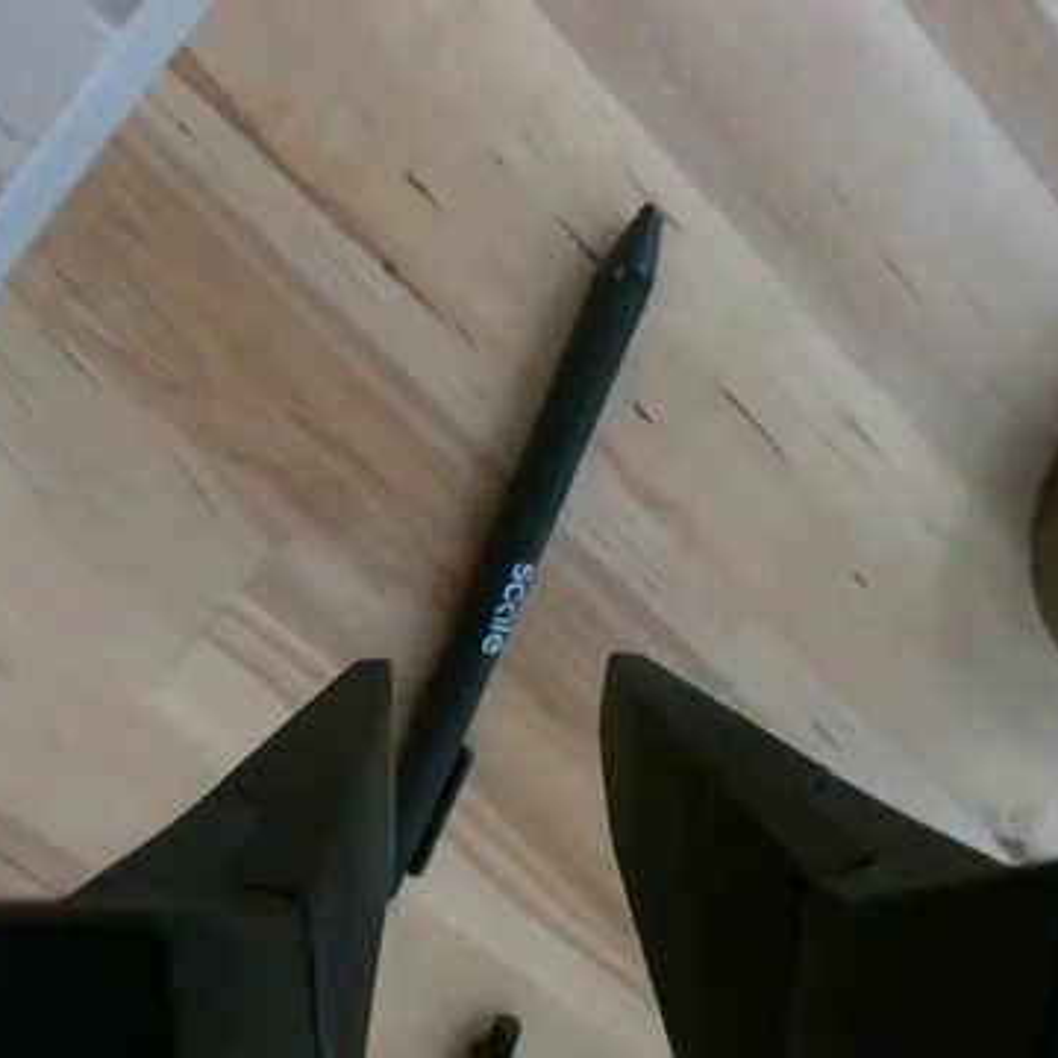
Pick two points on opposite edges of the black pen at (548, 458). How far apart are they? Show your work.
Actual size ≈ 12.9 cm
Endpoints: (397, 855), (644, 207)
Size in pixels = sqrt((644 - 397)^2 + (855 - 207)^2) = 693 px
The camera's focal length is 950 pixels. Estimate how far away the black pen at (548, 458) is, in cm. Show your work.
Depth = focal length * actual size / size in pixels = 950 * 12.9 / 693 = 17.7 cm
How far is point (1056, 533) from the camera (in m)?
0.184
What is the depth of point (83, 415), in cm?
16.3
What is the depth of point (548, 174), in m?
0.161
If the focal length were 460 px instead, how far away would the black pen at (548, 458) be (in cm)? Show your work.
Depth = focal length * actual size / size in pixels = 460 * 12.9 / 693 = 8.6 cm
